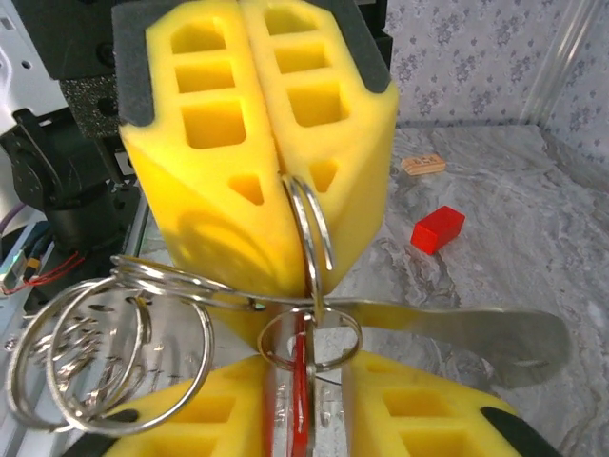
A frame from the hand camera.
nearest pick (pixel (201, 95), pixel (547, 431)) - pixel (201, 95)
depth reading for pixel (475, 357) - 32.0 cm
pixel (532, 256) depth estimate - 42.6 cm
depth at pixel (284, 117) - 6.5 cm
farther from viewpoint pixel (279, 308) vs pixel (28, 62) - pixel (28, 62)
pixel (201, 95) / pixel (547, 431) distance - 33.7 cm
